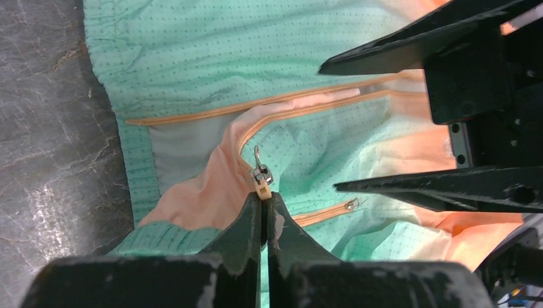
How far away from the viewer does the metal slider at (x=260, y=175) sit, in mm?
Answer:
137 mm
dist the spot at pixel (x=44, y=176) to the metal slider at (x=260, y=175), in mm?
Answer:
164 mm
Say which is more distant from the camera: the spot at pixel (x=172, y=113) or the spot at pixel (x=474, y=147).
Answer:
the spot at pixel (x=172, y=113)
